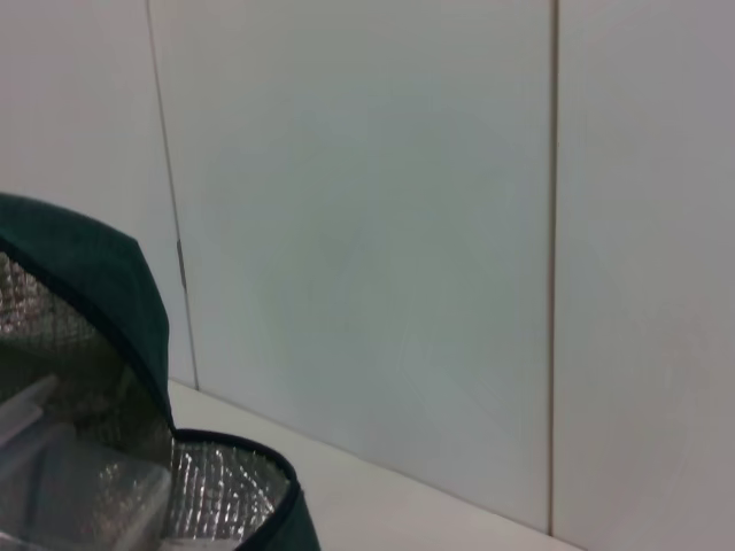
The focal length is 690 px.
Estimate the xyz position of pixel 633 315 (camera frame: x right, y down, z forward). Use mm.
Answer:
(135, 19, 366)

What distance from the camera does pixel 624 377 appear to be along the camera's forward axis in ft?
1.240

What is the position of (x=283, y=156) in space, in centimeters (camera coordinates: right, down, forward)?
(-6.7, -8.9, 50.7)

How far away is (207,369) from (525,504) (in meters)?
0.332

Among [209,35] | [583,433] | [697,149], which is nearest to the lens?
[697,149]

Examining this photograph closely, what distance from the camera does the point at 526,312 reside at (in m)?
0.406

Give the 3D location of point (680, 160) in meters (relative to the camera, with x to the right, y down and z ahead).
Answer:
(0.145, -0.056, 0.333)

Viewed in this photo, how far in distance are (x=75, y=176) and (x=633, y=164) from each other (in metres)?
0.596

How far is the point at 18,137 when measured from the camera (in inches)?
32.18

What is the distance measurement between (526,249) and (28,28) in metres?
0.620

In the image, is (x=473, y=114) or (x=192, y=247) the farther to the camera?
(x=192, y=247)

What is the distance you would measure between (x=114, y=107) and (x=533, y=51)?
17.19 inches

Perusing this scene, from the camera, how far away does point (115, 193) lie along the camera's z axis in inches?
27.12

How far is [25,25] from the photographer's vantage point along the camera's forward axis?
0.742 metres

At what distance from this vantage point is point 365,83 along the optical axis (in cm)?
44.0

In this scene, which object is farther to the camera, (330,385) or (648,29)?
(330,385)

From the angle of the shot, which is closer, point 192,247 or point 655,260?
point 655,260

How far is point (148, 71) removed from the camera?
0.601m

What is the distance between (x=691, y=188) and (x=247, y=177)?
326mm

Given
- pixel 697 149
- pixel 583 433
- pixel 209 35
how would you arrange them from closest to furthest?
pixel 697 149 < pixel 583 433 < pixel 209 35

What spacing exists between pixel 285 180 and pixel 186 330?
0.720 ft

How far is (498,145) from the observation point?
39.0 centimetres

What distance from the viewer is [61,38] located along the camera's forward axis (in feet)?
2.279
